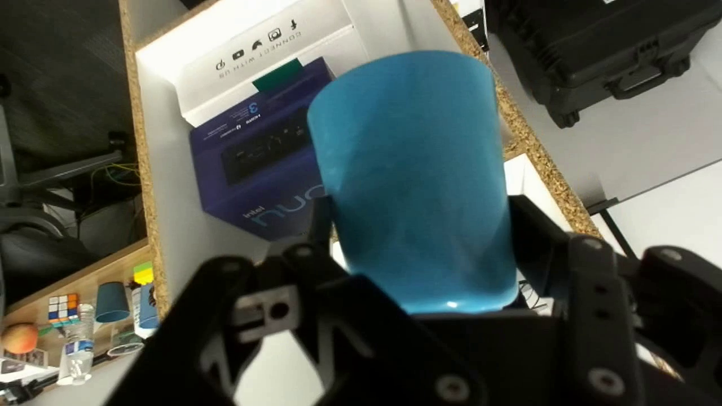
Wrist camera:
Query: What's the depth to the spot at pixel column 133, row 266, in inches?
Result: 39.0 in, roughly.
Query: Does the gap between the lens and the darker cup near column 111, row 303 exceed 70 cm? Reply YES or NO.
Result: YES
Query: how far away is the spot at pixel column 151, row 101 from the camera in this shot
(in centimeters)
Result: 43.3 cm or so.
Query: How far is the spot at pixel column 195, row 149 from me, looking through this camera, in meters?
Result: I'd say 0.455 m.
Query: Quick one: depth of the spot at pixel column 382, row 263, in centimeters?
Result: Depth: 13.6 cm.
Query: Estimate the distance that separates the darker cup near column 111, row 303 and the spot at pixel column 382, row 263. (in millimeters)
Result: They're about 1089 mm apart.
